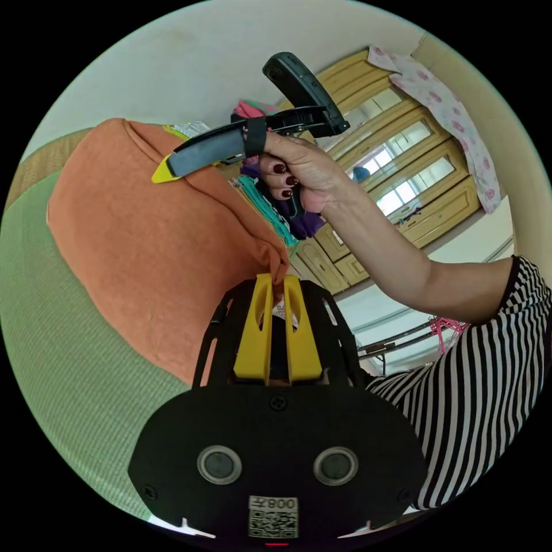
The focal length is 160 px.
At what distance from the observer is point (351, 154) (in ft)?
3.499

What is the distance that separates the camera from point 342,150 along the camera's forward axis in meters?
1.070

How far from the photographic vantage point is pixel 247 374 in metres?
0.062

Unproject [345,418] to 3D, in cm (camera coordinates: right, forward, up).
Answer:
(2.3, 4.0, -4.7)

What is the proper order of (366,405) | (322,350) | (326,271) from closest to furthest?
(366,405) < (322,350) < (326,271)

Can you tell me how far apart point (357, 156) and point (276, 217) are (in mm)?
1131

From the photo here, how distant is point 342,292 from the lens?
6.035 feet

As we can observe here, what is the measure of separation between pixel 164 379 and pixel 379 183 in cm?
180.4

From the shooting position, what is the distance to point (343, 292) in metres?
1.830

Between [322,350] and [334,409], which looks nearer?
[334,409]

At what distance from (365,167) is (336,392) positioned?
1668 mm

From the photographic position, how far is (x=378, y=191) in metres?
1.175

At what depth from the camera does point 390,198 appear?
3.824 ft

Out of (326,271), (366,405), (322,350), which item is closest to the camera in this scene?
(366,405)

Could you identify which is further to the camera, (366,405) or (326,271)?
(326,271)

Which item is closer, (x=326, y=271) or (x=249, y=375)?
(x=249, y=375)

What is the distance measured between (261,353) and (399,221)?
1.731 m

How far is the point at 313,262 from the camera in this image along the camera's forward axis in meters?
1.717

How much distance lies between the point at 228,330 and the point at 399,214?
171.9cm

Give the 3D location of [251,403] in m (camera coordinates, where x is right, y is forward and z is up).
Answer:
(-0.010, 0.046, -0.042)

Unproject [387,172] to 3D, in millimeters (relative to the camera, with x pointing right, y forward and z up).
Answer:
(963, 1039, 969)

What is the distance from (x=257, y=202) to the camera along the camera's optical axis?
0.666 metres
